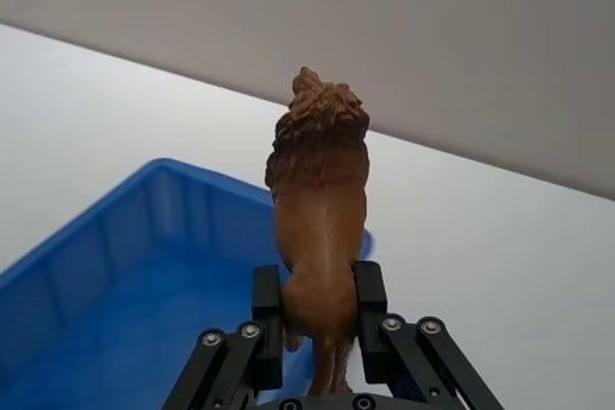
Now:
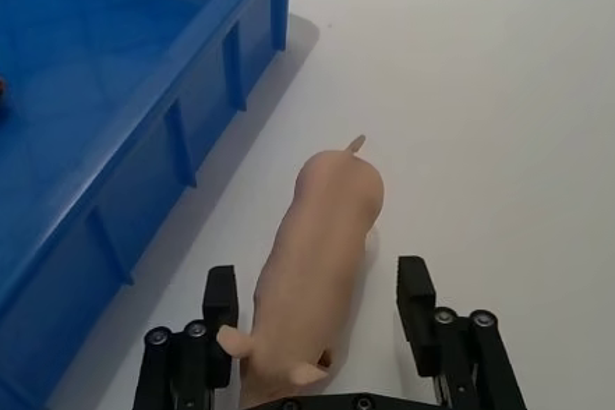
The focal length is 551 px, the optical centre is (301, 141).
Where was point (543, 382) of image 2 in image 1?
out of view
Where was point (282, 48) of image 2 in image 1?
hidden
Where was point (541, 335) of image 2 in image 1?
out of view
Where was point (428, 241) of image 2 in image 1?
out of view
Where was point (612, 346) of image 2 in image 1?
out of view
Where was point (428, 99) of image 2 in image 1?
hidden
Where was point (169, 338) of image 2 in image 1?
on the gripper
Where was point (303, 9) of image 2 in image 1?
hidden
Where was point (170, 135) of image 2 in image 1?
out of view
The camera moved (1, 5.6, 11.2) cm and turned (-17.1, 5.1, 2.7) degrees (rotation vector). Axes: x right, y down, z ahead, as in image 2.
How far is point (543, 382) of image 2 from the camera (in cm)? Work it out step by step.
Same point in image 1: out of view, so can't triangulate
Estimated depth ≈ 18.5 cm
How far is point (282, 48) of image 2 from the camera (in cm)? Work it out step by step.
Same point in image 1: hidden, so can't triangulate
Estimated depth ≈ 27.9 cm
